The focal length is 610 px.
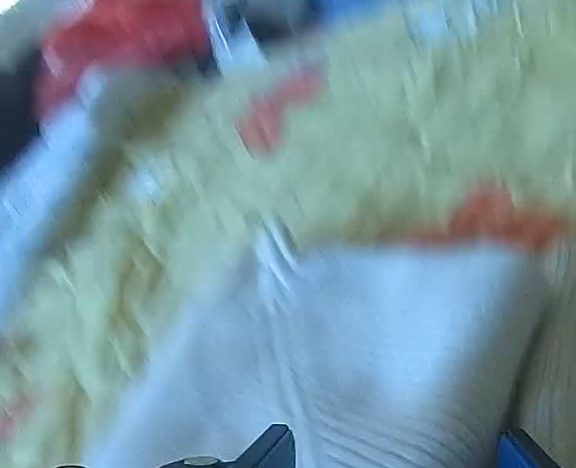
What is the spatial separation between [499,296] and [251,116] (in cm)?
41.1

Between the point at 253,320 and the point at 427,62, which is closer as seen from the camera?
the point at 253,320

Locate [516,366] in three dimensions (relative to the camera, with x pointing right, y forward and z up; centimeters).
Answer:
(6.9, 17.1, -4.0)

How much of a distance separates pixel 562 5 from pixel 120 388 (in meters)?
0.417

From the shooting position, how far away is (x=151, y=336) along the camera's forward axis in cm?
42.9

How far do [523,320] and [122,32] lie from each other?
3.065ft

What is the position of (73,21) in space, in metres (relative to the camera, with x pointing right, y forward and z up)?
(-0.390, 0.987, 0.376)

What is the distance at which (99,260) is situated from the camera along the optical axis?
551mm

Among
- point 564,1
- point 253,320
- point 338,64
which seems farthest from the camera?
point 338,64

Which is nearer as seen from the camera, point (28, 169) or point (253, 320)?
point (253, 320)

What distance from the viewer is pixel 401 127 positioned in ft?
1.324

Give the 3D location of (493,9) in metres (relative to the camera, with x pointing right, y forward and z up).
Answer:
(0.157, 0.446, 0.184)

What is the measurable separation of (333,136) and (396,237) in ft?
0.479

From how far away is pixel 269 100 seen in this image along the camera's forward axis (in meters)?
0.577

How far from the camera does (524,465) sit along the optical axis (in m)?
0.096

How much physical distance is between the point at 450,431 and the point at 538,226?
145 millimetres

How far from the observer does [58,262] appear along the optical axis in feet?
2.040

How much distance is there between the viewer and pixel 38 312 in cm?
58.5

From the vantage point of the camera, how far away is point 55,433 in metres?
0.428

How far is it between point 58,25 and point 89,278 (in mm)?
683

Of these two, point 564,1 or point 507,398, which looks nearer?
point 507,398

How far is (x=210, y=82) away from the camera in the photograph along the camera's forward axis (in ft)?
2.601

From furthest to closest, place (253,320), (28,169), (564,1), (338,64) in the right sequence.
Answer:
(28,169) → (338,64) → (564,1) → (253,320)
